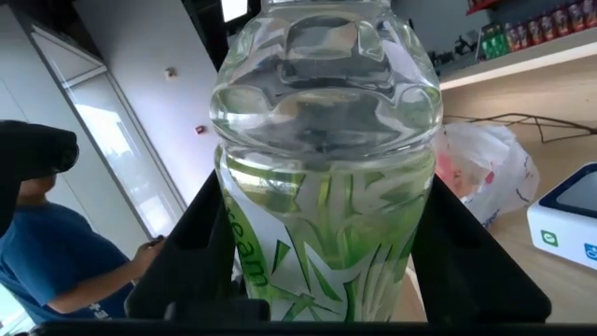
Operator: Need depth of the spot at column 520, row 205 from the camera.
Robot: 46.5 cm
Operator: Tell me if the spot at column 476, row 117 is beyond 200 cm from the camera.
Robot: no
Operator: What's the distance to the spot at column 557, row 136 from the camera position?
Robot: 62.8 cm
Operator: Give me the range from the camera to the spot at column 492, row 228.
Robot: 45.9 cm
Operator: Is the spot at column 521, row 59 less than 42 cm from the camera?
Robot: no
